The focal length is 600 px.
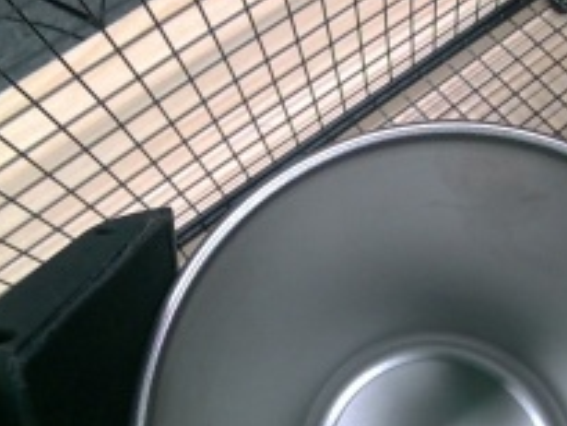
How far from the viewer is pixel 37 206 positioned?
0.284 metres

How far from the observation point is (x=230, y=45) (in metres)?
0.300

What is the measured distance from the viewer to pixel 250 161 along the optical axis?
10.69 inches

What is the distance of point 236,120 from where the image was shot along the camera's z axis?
0.281 m

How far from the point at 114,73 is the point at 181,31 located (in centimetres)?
3.8

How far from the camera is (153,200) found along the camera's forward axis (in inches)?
10.76

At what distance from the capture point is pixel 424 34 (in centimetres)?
27.9

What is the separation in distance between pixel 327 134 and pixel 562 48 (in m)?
0.117

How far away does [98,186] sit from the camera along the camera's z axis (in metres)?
0.282

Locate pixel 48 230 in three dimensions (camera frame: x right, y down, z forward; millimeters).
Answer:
(-98, 8, 279)

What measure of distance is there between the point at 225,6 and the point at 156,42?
39mm

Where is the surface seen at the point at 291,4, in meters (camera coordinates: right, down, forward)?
(0.005, -0.104, 0.303)

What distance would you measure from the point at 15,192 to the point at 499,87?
220mm

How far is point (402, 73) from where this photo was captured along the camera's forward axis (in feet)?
0.876

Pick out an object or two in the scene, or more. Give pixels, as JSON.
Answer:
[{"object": "steel cup", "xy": [468, 344]}]
